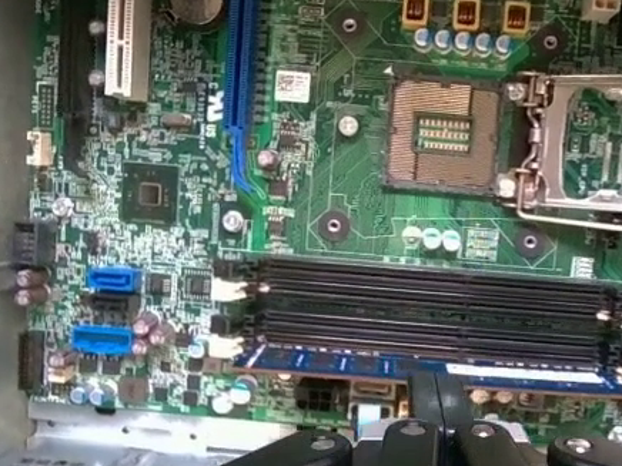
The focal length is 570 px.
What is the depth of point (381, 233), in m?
0.21
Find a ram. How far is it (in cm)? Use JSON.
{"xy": [367, 359], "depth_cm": 20.5}
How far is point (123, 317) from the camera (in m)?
0.22
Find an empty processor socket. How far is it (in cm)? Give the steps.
Location: (440, 134)
Opposite edges: (439, 190), (447, 81)
Size in the image = √((447 - 439)² + (190 - 81)²) = 109 px
Physical size ≈ 4.1 cm
Depth = focal length · physical size / size in the image = 570 · 4.1 / 109 = 21.4 cm
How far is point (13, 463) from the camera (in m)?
0.21
